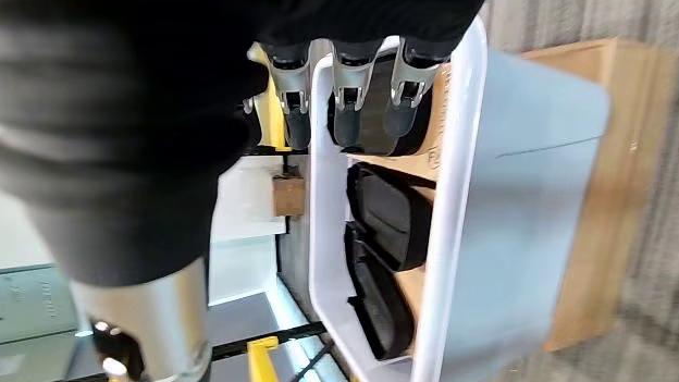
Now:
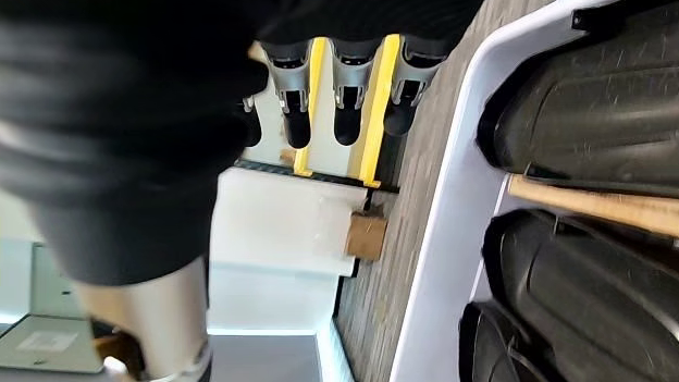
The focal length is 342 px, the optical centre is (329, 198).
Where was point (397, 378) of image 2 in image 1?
[314, 279]
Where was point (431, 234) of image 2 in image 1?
[315, 187]
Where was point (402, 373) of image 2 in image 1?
[316, 275]
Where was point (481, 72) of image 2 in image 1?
[321, 82]
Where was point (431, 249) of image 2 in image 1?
[317, 196]
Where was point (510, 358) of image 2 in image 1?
[363, 244]
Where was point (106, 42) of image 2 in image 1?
on the gripper
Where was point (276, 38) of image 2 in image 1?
on the gripper
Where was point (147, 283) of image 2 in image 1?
on the gripper
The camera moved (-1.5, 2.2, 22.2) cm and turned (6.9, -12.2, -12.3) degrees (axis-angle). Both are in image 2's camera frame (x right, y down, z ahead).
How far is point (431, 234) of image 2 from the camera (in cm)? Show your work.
In image 1: (315, 187)
Lens distortion: small
Corrected for the turn = (315, 187) rotated by (-6.9, 12.2, 12.3) degrees = (386, 233)
Disparity in x = 386 - 431 = -45 px
Pixels from centre = 386 - 329 = 57 px
Depth = (focal length · move right - pixels from centre · move ahead) / disparity = (342 · (-1.5) - 57 · 22.2) / (-45) = (-513 - 1265.4) / (-45) = -1778.4 / (-45) = 39.5 cm
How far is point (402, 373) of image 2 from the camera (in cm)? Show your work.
In image 1: (316, 275)
Lens distortion: small
Corrected for the turn = (316, 275) rotated by (-6.9, 12.2, 12.3) degrees = (368, 324)
Disparity in y = 324 - 373 = -49 px
Pixels from centre = 324 - 198 = 126 px
Depth = (focal length · move down - pixels from centre · move ahead) / disparity = (342 · 2.2 - 126 · 22.2) / (-49) = (752.4 - 2797.2) / (-49) = -2044.8 / (-49) = 41.7 cm
